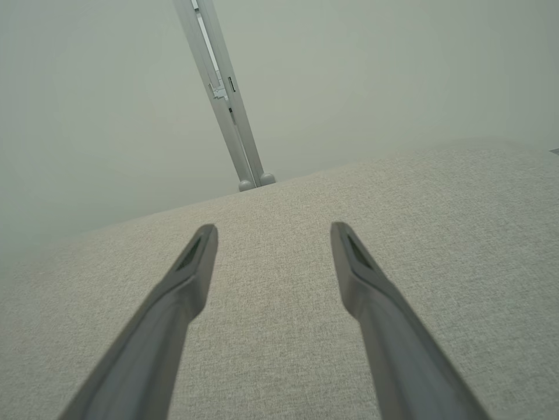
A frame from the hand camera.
Estimate the camera's range to point [258, 284]. I need it in mm. Reply in plain English. 274 millimeters from the camera.
From where the camera stands, is point [462, 102] or point [356, 219] closer? Reply in plain English. Point [356, 219] is the nearer one.
What's the depth of point [503, 332] in this frame, in mm? Reply in plain English. Approximately 195 millimeters.
Calculate the distance from point [503, 332] to point [301, 203]. I need it in mm. Reply in plain English. Straight line: 239 millimeters.
From the camera's viewpoint, is point [0, 361] closer in than point [96, 44]? Yep.
Depth reading at point [301, 203], in mm? Reply in plain English. 381 millimeters or so.
